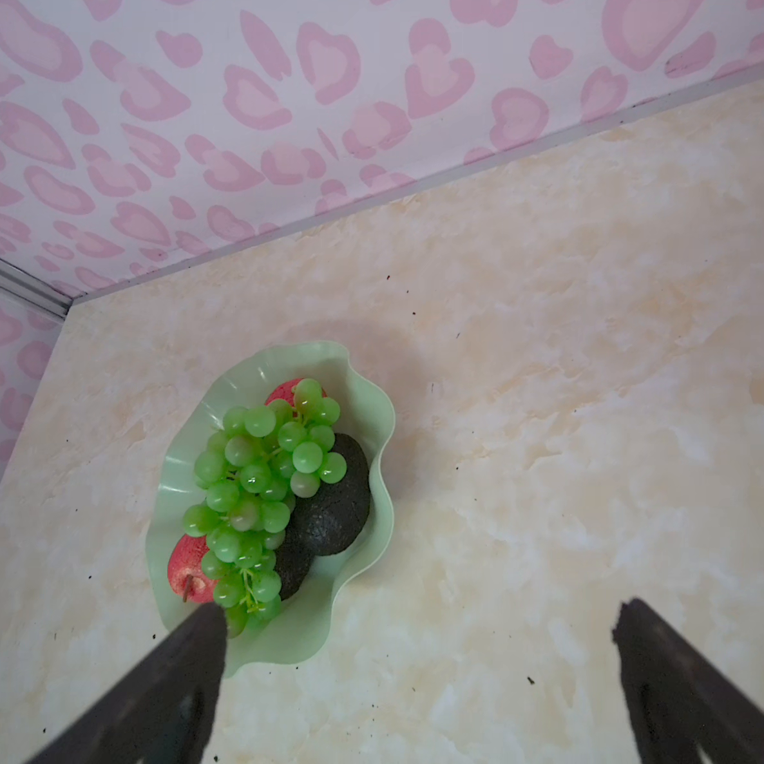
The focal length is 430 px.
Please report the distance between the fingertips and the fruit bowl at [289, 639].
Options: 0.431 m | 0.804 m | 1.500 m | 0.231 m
0.231 m
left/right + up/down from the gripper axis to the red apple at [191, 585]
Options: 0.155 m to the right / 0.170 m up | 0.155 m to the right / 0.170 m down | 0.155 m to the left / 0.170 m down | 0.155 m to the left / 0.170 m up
0.155 m to the left / 0.170 m down
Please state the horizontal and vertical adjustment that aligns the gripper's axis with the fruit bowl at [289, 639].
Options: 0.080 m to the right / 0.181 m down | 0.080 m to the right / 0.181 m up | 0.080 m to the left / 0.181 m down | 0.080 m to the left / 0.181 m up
0.080 m to the left / 0.181 m down
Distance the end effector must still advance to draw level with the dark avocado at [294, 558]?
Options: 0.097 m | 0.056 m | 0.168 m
0.168 m
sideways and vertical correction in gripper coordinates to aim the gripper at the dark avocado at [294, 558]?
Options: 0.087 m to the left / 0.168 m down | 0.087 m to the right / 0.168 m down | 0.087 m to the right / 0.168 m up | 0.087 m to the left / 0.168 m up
0.087 m to the left / 0.168 m down
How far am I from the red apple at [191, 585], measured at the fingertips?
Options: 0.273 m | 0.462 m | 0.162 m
0.273 m
